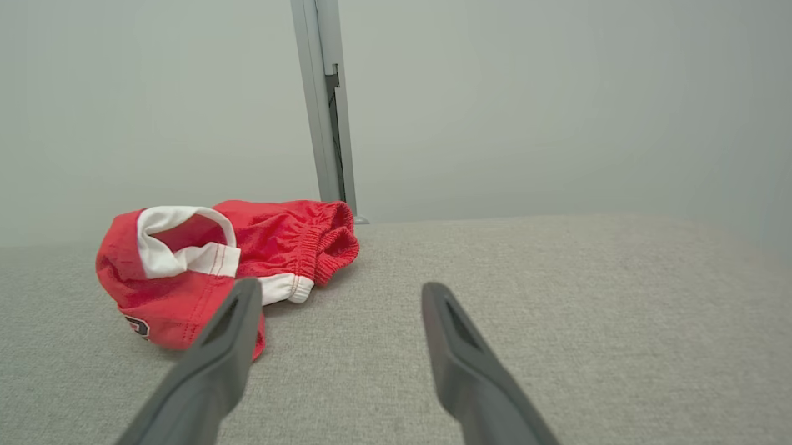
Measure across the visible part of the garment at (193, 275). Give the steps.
Real span ≈ 16.5 cm
Opposite edges: (101, 282), (347, 264)
Span in the image = sqrt((347 - 101)^2 + (282 - 264)^2) = 247 px
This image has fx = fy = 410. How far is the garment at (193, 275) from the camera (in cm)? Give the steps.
Depth = focal length * real span / span in the image = 410 * 16.5 / 247 = 27.4 cm
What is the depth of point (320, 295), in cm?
31.2
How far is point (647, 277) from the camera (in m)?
0.300
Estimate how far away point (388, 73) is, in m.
0.605
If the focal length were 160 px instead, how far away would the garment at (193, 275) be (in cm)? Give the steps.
Depth = focal length * real span / span in the image = 160 * 16.5 / 247 = 10.7 cm
